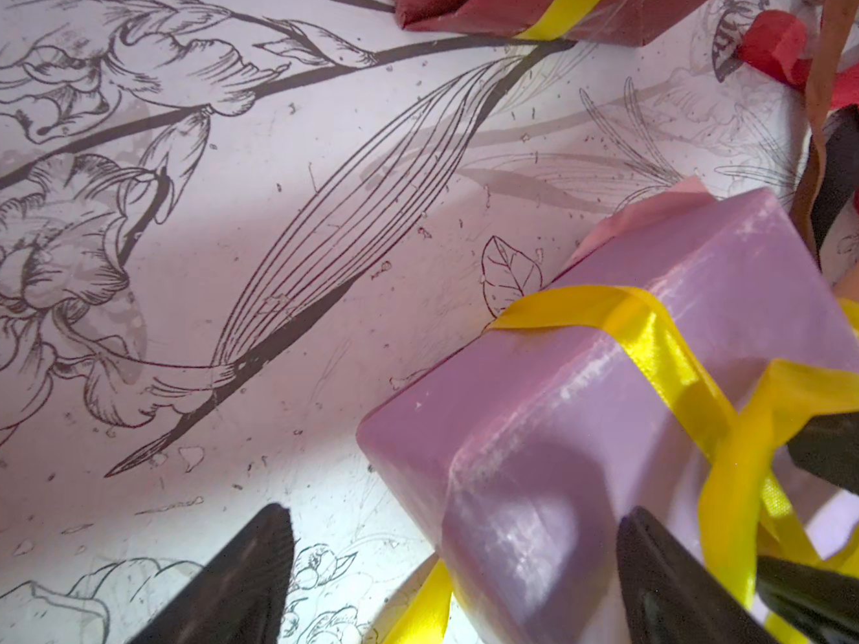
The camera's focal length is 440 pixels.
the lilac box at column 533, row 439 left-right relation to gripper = right
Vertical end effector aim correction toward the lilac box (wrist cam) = up
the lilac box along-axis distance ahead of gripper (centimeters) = 1
